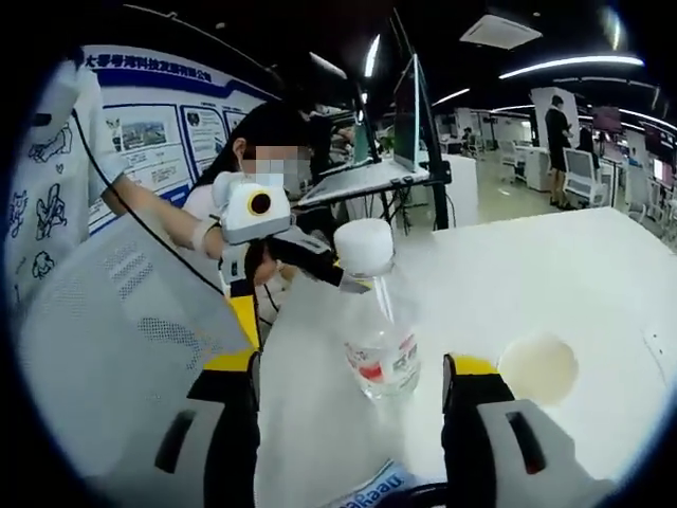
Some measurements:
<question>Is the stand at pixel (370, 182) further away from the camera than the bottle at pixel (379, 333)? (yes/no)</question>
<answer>yes</answer>
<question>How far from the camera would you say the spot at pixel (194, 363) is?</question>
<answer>21.0 cm</answer>
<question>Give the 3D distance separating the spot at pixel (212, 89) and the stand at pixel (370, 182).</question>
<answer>260.8 cm</answer>
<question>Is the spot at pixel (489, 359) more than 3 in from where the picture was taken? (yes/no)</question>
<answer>yes</answer>
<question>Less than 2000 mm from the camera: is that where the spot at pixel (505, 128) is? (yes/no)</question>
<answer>no</answer>
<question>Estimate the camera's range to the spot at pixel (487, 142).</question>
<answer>385.1 cm</answer>
